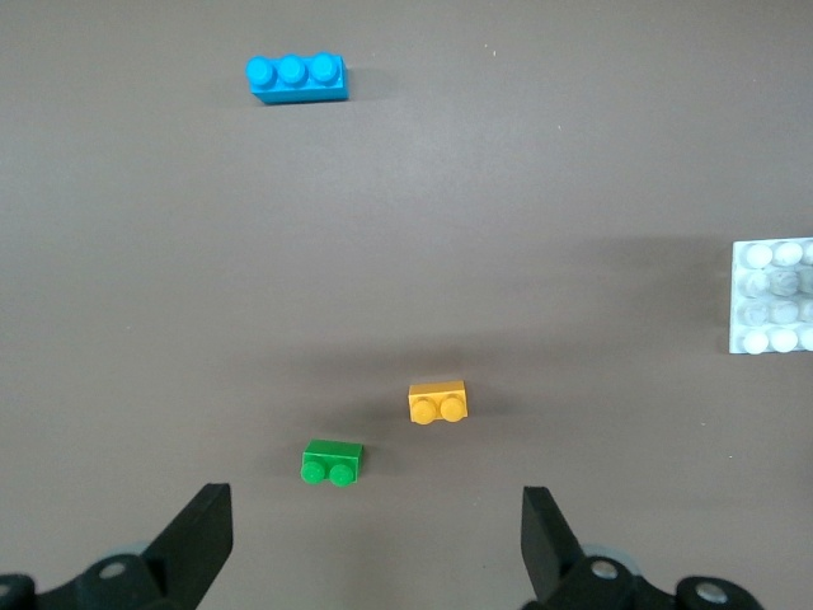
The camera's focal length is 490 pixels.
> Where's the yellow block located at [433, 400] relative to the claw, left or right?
right
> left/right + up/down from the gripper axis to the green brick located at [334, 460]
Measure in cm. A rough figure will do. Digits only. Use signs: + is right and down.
-7, 13
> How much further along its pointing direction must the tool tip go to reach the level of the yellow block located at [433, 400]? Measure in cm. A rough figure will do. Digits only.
37
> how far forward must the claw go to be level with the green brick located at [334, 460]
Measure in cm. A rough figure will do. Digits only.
36
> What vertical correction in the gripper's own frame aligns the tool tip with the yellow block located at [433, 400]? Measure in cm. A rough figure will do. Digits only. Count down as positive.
7
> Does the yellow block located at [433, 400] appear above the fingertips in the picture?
yes
